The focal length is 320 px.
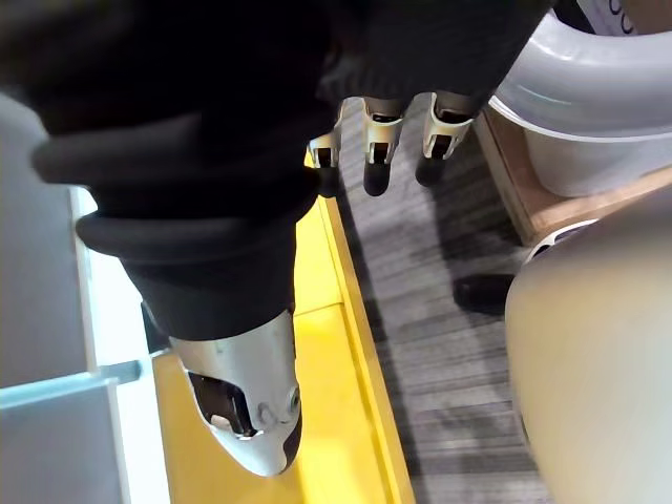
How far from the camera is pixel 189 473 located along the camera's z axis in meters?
0.52

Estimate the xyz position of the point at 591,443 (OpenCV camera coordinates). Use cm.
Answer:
(6.9, 4.8, 8.3)

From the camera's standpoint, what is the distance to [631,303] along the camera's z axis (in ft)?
0.25

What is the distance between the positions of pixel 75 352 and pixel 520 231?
41.13 inches

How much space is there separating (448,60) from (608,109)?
0.498ft

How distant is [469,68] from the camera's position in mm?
72

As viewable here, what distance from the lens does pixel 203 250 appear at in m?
0.06

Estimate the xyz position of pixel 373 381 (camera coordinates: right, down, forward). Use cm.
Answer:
(6.7, 17.8, 47.7)

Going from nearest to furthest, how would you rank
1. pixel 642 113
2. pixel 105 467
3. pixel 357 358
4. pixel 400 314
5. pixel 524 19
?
pixel 524 19 → pixel 642 113 → pixel 357 358 → pixel 400 314 → pixel 105 467

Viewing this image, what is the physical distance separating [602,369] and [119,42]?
0.12 m

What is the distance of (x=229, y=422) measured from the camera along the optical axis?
0.251 feet

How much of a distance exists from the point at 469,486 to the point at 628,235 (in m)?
0.63

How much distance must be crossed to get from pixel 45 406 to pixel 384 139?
3.252 ft

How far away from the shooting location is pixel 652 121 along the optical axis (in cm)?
15.7

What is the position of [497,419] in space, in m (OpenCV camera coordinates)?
(0.285, 0.265, 0.536)

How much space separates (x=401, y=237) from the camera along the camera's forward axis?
643mm

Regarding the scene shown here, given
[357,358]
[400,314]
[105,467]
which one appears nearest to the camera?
[357,358]

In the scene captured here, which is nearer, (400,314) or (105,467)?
(400,314)

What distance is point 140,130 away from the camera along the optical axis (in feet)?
0.17

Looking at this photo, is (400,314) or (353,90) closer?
(353,90)

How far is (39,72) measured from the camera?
0.05m

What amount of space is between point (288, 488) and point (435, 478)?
298 millimetres

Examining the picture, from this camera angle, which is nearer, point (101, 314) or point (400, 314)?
point (400, 314)
